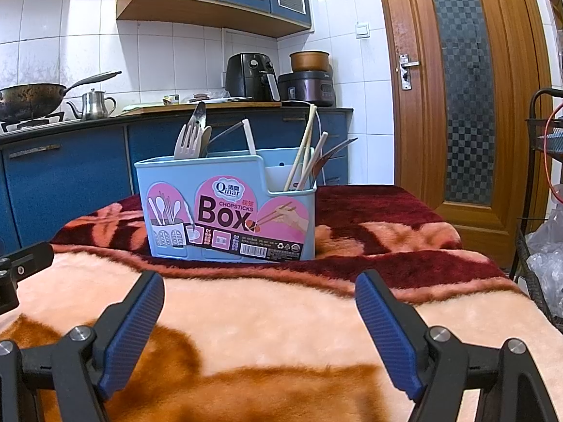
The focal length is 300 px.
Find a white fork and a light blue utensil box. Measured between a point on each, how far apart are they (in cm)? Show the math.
White fork: pixel (187, 142), depth ~ 29.6 cm
Light blue utensil box: pixel (228, 208), depth ~ 28.9 cm
Offset across the image ~ 7.9 cm
Depth offset = 29.6 - 28.9 = 0.7 cm
Straight-line distance = sqrt(offset across the image**2 + depth offset**2) = sqrt(7.9**2 + 0.7**2) = 7.9 cm
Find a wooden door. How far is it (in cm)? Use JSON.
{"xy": [460, 62], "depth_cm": 105.2}
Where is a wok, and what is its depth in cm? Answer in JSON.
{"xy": [24, 100], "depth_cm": 67.5}
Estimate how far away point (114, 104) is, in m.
1.160
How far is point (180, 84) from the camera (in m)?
1.429
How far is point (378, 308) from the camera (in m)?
0.087
